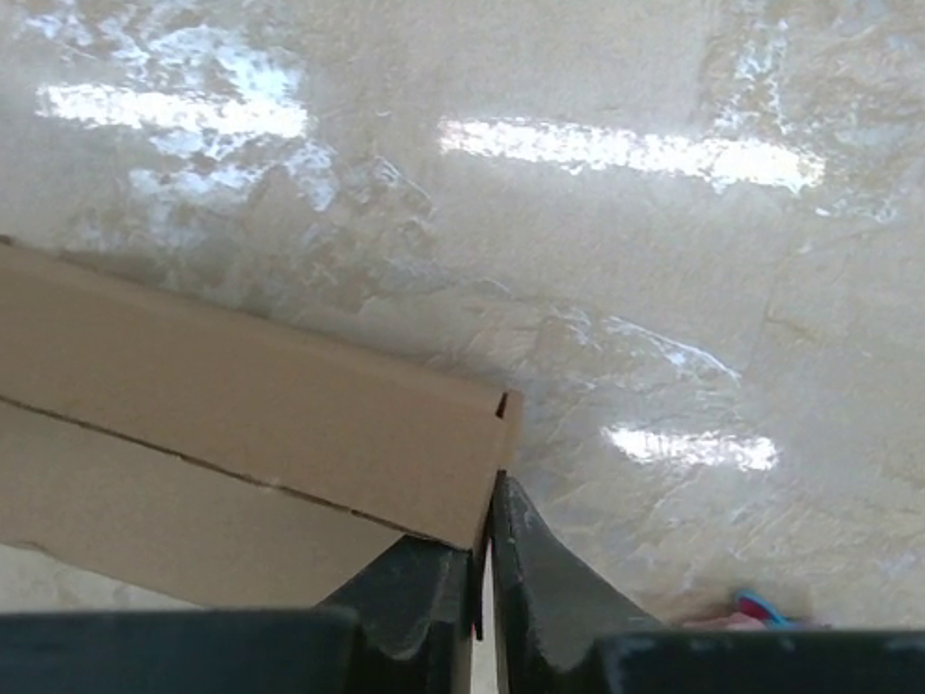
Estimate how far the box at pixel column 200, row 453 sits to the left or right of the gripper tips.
From here, 5.1 centimetres left.
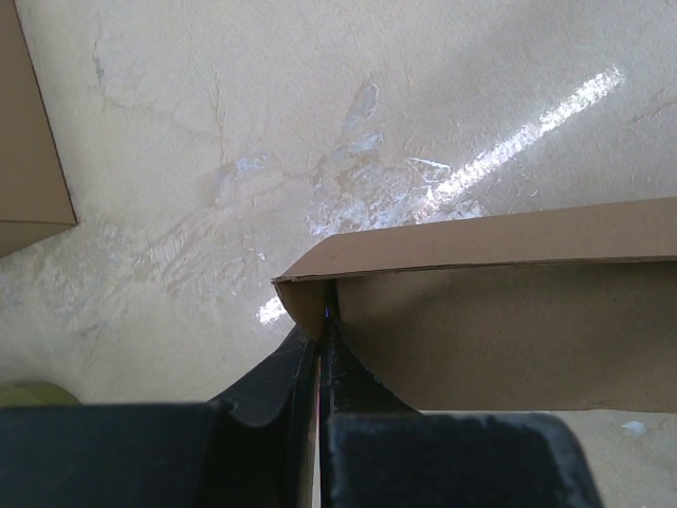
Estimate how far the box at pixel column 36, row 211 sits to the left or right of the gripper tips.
From here, 18.9 centimetres left.
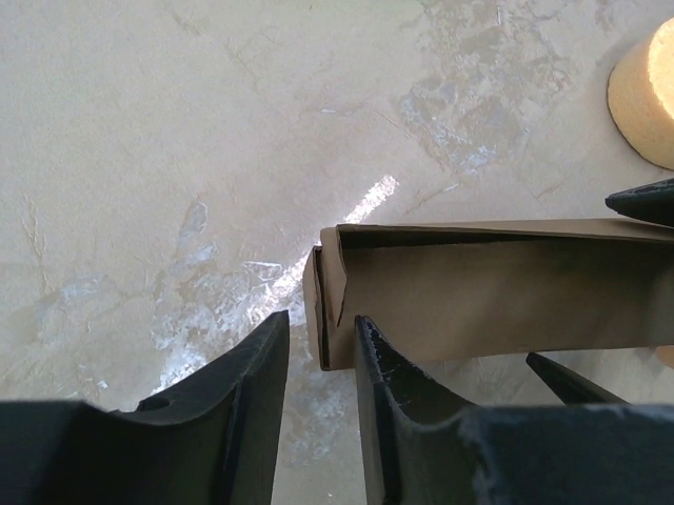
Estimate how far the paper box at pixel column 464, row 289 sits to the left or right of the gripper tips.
From here, 5.9 centimetres right.
